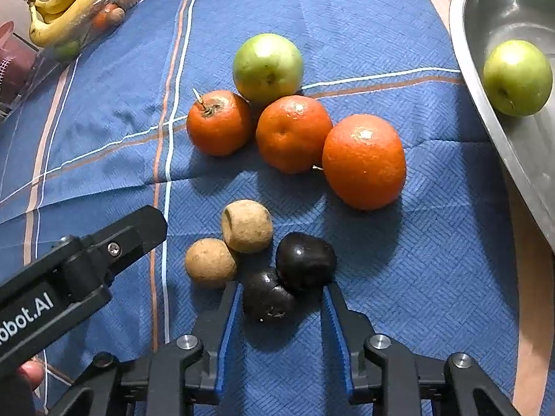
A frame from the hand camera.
If y increases upward from the bottom of the image, is the y of the small dark fruit @ <304, 259> minus the y of the green apple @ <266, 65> negative or positive?
A: negative
B: positive
-> A
Printing this photo line by line beginning at the top, would the small dark fruit @ <304, 259> start printing earlier than the green apple?
A: no
B: yes
-> A
